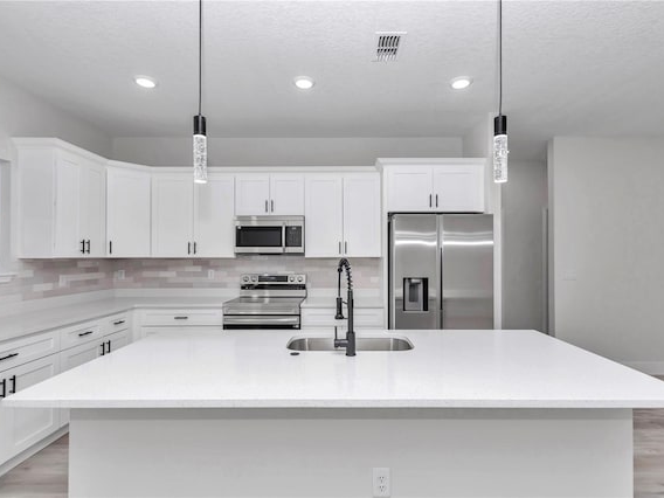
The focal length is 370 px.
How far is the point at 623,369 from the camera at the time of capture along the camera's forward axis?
154 cm

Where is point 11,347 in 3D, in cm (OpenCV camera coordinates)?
(-196, 60, 231)

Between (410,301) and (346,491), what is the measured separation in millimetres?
2077

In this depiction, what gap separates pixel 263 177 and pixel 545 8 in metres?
2.78

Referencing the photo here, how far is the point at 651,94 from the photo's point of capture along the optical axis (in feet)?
10.1

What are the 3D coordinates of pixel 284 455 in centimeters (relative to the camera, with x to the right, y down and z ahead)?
(-20, 89, 160)

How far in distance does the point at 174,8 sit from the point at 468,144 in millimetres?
3143

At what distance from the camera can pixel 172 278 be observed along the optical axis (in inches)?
169

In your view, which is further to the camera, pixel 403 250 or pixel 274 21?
pixel 403 250

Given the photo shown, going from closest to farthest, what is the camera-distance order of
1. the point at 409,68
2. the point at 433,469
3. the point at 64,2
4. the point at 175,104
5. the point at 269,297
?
the point at 433,469
the point at 64,2
the point at 409,68
the point at 175,104
the point at 269,297

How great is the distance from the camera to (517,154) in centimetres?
503

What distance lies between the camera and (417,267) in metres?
3.44

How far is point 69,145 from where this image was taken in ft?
10.4

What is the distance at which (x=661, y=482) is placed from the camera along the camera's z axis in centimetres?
224

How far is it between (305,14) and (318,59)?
46 cm

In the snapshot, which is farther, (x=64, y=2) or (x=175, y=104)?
(x=175, y=104)

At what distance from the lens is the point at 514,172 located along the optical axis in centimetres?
545

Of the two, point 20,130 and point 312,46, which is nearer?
point 312,46

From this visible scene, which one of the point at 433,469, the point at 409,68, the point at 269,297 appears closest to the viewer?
the point at 433,469

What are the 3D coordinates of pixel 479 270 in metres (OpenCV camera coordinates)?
(1.39, 0.20, 3.41)

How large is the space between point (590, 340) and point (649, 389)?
139 inches

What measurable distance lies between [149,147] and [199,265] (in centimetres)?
153

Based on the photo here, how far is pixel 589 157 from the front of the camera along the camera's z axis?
427 centimetres
